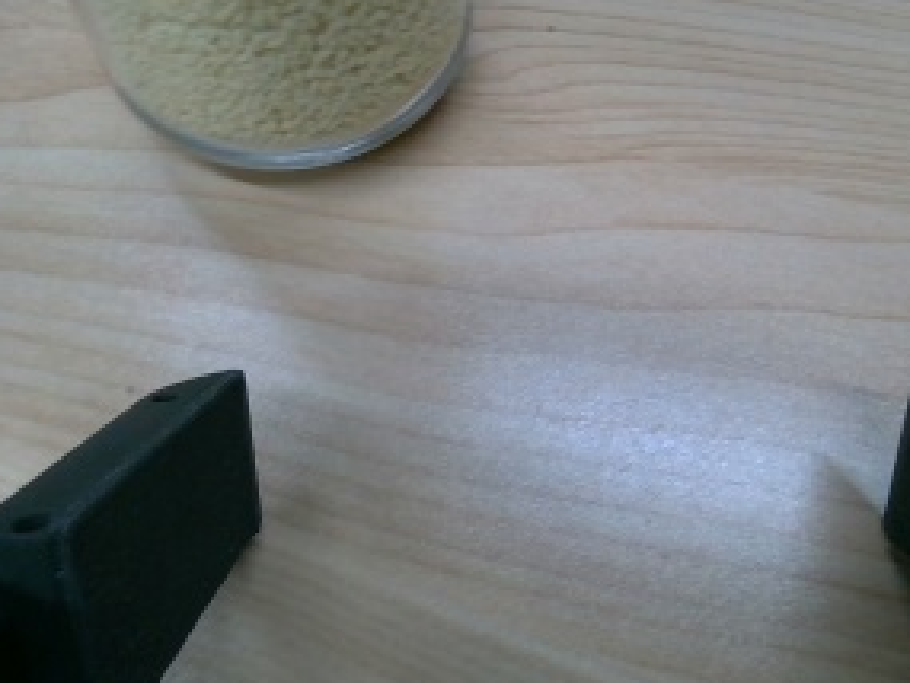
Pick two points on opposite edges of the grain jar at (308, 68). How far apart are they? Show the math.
Physical span ≈ 3.7 cm
Endpoints: (106, 68), (458, 68)
Span in pixels = 458 - 106 = 352 px
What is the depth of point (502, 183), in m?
0.082
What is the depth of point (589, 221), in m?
0.080
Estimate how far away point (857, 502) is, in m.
0.064
